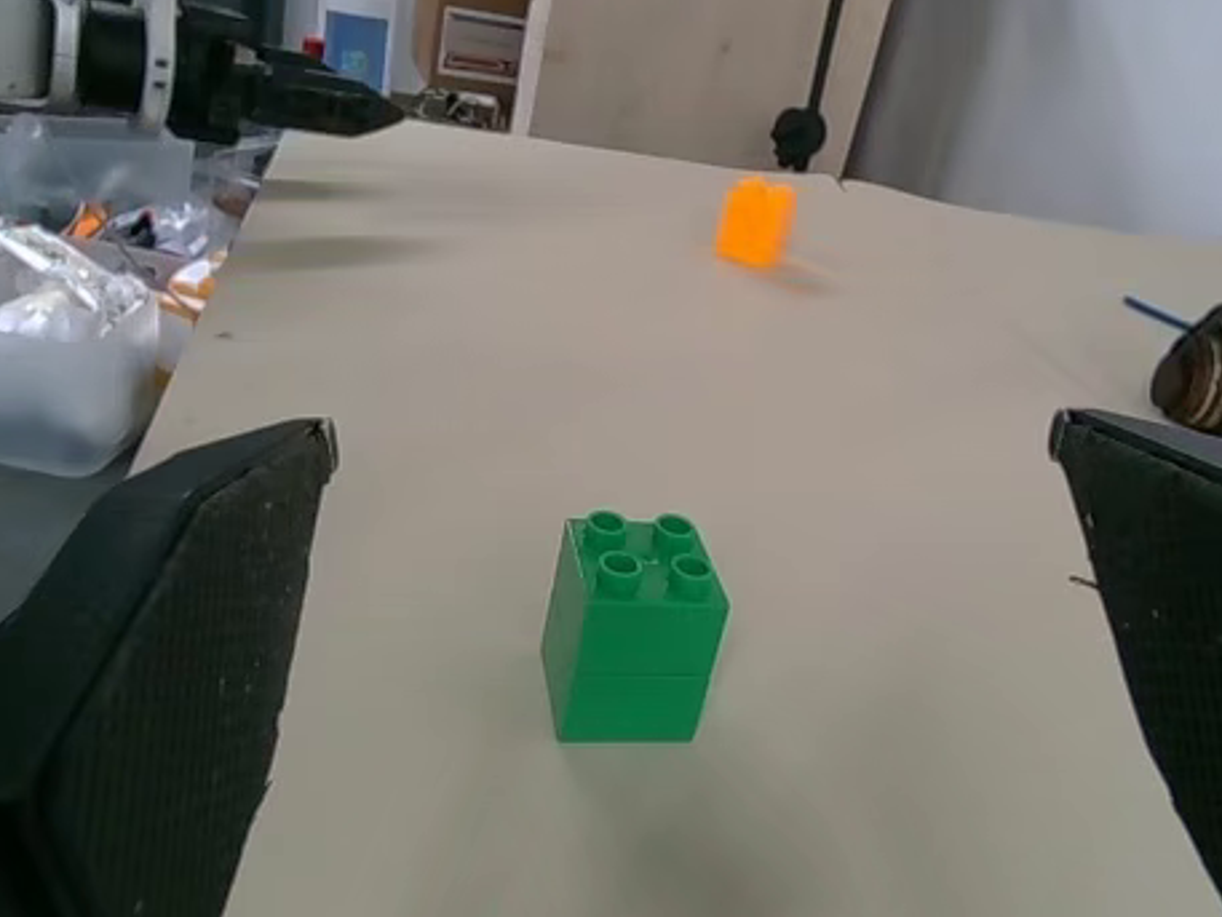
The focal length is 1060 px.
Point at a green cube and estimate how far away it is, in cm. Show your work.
Position in the image: (632, 629)
Opposite edges: (635, 519), (635, 741)
Apparent size = 741 - 519 = 222 px
Actual size ≈ 4.9 cm
Depth = focal length × actual size / apparent size = 1060 × 4.9 / 222 = 23.4 cm
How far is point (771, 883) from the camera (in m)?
0.207
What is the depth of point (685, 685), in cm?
23.4
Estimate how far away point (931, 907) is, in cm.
20.8
